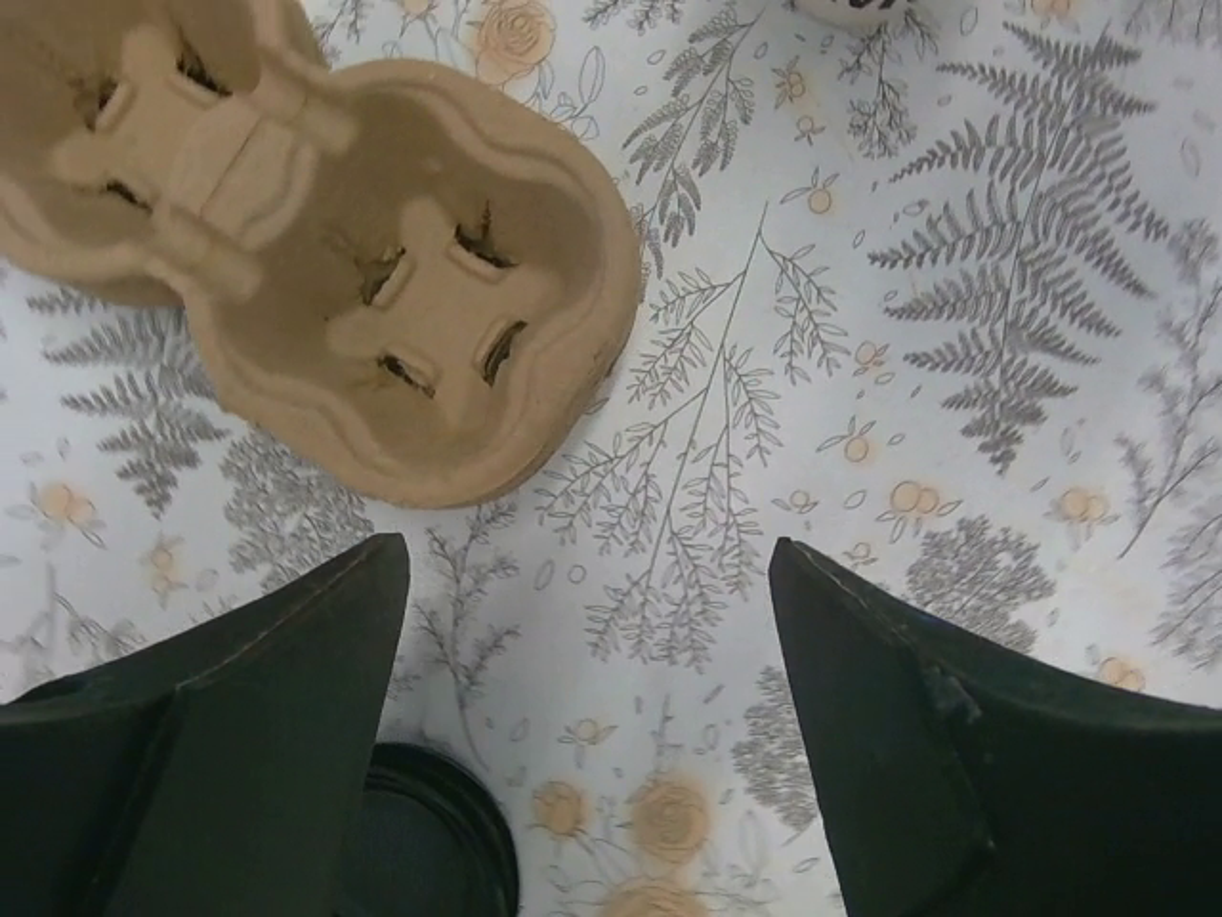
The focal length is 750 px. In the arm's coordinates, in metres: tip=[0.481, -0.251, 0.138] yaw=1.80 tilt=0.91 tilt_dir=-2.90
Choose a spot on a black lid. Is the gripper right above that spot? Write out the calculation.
Black lid: pixel (430, 841)
Where the gripper would land: (598, 528)
Offset right in the picture ≈ -0.051 m
Offset up in the picture ≈ -0.096 m
Picture right, in the arm's axes = (cos(yaw), sin(yaw)) = (cos(1.80), sin(1.80)) = (-0.227, 0.974)
Picture up, in the arm's axes = (-sin(yaw), cos(yaw)) = (-0.974, -0.227)
Move = offset right * picture right + offset up * picture up = -0.051 * (-0.227, 0.974) + (-0.096) * (-0.974, -0.227) = (0.105, -0.028) m
Goal = tip + move = (0.481, -0.251) + (0.105, -0.028) = (0.586, -0.279) m
Distance to move = sqrt(0.105^2 + (-0.028)^2) = 0.109 m
Lined up (within 0.02 m)? 0.109 >= 0.02, so no
